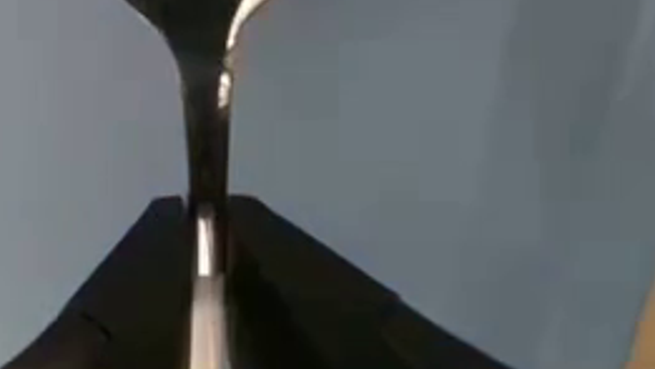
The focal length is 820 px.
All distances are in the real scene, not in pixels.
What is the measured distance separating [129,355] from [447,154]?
7.8 cm

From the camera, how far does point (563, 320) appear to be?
5.38 inches

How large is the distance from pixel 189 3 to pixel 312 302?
38 mm

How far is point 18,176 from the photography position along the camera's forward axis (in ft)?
0.457

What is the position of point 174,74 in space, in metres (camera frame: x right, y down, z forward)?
(-0.025, -0.018, 0.131)

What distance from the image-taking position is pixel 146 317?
6.9 centimetres

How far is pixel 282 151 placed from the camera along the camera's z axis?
0.134m

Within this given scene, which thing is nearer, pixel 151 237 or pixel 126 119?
pixel 151 237

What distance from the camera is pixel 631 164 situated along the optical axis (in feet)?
0.423

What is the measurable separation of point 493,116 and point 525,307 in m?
0.030

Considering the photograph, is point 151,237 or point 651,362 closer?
point 151,237

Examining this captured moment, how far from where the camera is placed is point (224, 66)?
0.095 m

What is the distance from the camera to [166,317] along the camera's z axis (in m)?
0.069

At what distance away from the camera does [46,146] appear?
137 mm

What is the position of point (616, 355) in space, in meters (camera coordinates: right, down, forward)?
(0.041, 0.025, 0.137)

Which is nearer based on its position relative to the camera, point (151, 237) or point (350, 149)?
point (151, 237)

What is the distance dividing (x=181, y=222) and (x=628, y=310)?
0.074 m

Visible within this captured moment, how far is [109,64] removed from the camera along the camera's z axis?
13.2 cm

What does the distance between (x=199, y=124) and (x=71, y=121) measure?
4.9 cm

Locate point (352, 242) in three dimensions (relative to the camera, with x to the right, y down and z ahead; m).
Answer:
(0.003, 0.009, 0.136)
